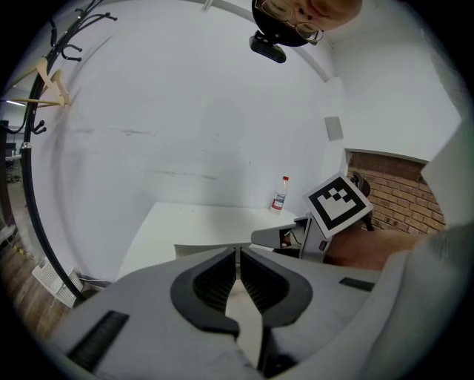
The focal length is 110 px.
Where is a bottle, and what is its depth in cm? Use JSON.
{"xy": [280, 194], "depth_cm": 60.5}
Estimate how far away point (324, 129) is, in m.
0.824
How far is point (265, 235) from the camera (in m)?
0.179
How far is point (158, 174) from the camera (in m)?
0.426
